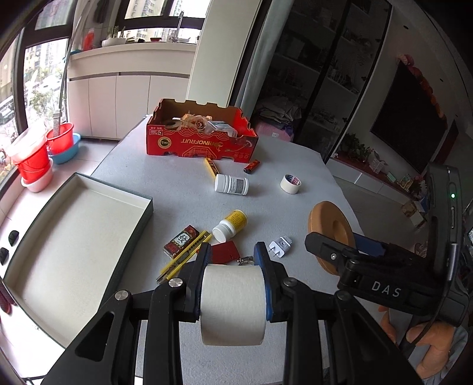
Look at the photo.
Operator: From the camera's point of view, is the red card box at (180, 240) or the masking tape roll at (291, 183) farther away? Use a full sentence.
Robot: Between the masking tape roll at (291, 183) and the red card box at (180, 240), the greater distance from the camera belongs to the masking tape roll.
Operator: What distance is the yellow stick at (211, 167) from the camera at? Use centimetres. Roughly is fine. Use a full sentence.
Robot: In camera coordinates, the yellow stick at (211, 167) has a depth of 45 centimetres.
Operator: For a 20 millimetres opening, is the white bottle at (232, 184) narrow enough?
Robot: nope
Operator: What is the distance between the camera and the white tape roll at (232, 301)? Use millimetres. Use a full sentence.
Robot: The estimated depth of the white tape roll at (232, 301) from the camera is 74 millimetres.
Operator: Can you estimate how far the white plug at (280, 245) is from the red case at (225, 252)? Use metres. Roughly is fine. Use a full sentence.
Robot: The 3D distance between the red case at (225, 252) and the white plug at (280, 245) comes to 0.10 metres.
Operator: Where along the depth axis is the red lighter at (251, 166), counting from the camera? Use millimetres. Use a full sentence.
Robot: The camera sees the red lighter at (251, 166) at a depth of 500 millimetres.
